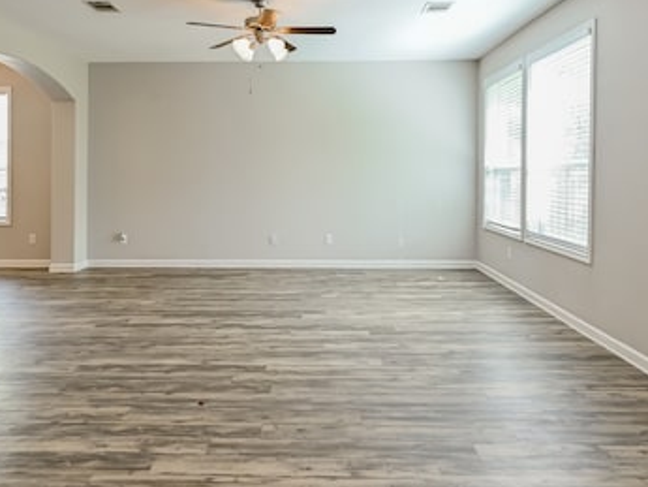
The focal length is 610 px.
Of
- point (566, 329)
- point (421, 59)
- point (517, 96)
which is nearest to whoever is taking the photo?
point (566, 329)

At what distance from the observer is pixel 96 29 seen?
6363 millimetres

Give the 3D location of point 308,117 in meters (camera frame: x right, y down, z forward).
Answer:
(-0.19, -1.70, 8.11)

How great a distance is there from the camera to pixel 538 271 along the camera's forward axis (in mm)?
5693

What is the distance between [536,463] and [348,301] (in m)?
3.48

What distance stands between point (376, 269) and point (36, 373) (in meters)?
4.82

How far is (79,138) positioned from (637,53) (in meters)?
6.75

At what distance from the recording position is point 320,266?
8.23 m

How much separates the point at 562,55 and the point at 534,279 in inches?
83.2

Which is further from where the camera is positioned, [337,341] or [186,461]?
[337,341]

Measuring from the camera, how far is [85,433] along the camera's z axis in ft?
9.72

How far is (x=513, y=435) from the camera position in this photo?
9.26ft

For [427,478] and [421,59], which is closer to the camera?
[427,478]

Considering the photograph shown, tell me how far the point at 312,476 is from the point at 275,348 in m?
1.89

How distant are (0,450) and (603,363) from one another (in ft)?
11.1

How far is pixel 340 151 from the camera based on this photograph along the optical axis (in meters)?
8.12

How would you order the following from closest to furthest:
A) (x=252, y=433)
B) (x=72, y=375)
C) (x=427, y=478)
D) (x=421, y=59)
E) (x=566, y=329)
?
(x=427, y=478) → (x=252, y=433) → (x=72, y=375) → (x=566, y=329) → (x=421, y=59)

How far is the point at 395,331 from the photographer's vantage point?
476 cm

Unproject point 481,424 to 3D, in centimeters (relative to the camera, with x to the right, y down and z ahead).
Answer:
(77, 87, 296)

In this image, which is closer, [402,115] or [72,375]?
[72,375]

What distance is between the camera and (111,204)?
8.38 metres

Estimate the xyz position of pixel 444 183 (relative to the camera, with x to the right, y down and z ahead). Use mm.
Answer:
(1633, -819, 8074)

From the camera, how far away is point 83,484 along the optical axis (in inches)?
97.1
